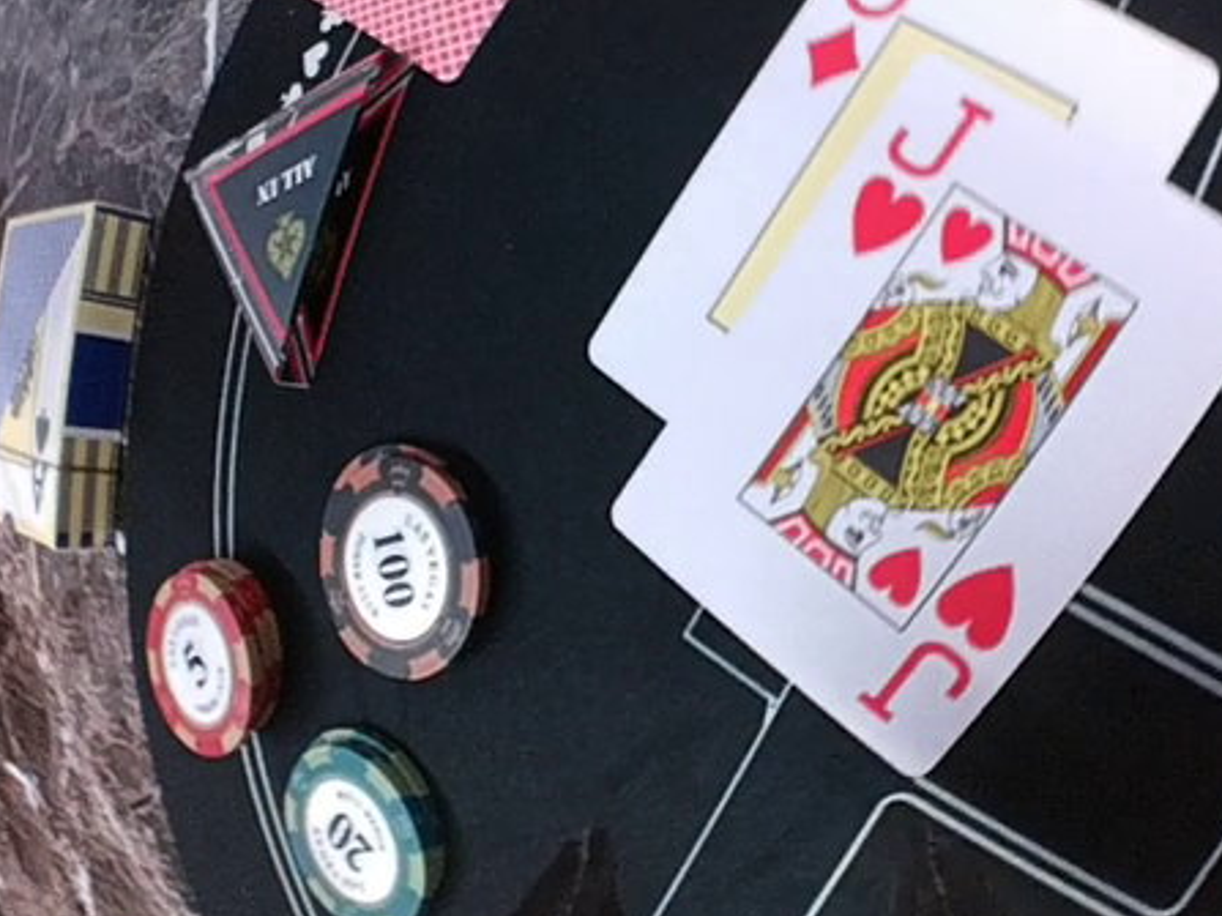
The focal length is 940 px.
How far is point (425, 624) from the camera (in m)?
0.15
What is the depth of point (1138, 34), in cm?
12.1
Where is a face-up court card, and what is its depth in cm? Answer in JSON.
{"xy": [1007, 321], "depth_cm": 12.5}
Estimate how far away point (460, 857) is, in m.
0.15
